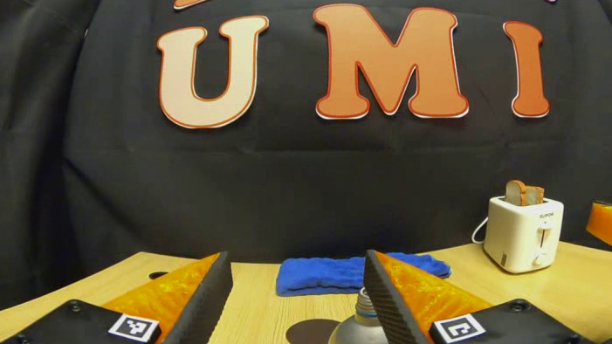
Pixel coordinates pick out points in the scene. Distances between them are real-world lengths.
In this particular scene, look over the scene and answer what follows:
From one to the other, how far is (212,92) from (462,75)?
59.9 cm

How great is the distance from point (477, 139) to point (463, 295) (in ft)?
2.137

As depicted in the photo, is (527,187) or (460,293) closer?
(460,293)

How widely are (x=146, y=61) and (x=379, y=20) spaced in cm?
58.2

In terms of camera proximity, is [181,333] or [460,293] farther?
[460,293]

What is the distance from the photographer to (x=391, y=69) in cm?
56.0

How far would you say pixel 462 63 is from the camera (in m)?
0.569

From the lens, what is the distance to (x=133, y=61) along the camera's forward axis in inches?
21.85

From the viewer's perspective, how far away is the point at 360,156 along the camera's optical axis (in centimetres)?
59.0

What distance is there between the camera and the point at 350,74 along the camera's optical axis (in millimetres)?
558

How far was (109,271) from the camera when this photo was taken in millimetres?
493

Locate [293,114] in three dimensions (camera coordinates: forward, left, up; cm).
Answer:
(56.9, 2.5, 13.5)

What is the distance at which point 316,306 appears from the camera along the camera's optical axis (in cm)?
44.3

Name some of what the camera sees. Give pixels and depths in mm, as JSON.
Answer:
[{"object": "coaster", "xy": [313, 333], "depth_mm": 356}, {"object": "white toaster", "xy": [523, 234], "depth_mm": 415}, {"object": "folded blue cloth", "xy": [329, 273], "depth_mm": 524}]

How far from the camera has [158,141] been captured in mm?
565

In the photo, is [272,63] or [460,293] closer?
[460,293]

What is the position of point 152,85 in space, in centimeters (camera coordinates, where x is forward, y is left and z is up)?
(55.9, 36.5, 22.4)

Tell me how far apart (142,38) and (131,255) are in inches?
25.51
